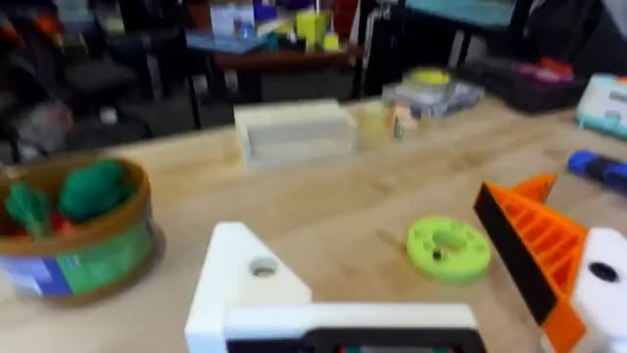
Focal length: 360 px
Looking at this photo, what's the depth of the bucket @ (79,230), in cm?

approximately 28.0 centimeters

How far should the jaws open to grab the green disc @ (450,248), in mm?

approximately 88 millimeters

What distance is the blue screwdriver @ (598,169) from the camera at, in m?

approximately 0.527 meters

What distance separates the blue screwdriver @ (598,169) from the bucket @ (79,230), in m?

approximately 0.657 meters

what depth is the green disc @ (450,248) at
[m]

approximately 0.409 meters

